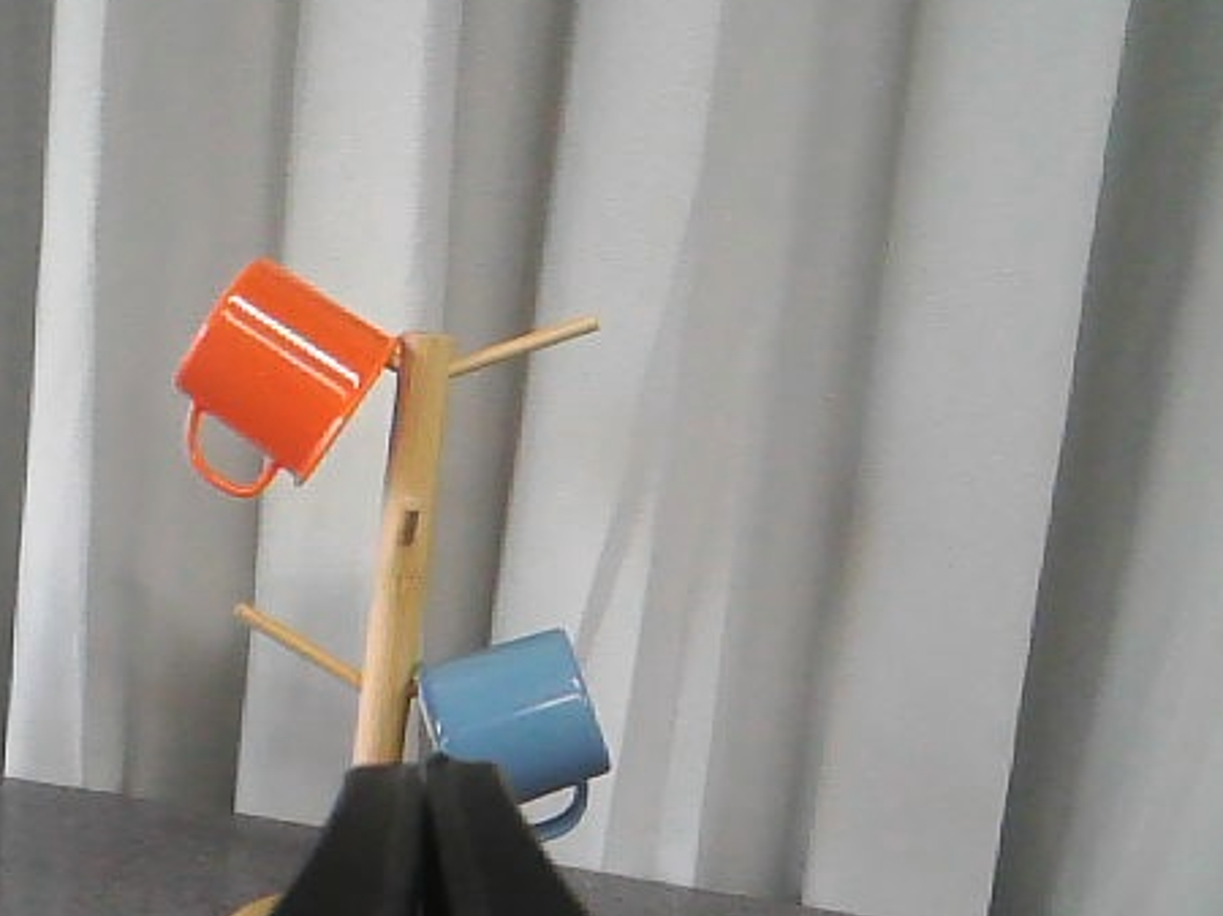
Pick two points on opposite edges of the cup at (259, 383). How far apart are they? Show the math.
Actual span: about 6.8 cm
Edge pixels: (194, 342), (339, 433)
Span in the image = sqrt((339 - 194)^2 + (433 - 342)^2) = 171 px
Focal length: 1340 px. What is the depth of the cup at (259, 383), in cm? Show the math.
Depth = focal length * actual span / span in the image = 1340 * 6.8 / 171 = 53.3 cm
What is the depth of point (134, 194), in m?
0.691
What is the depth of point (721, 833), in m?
0.730
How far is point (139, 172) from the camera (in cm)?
68.9
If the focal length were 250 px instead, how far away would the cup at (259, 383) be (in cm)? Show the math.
Depth = focal length * actual span / span in the image = 250 * 6.8 / 171 = 9.9 cm
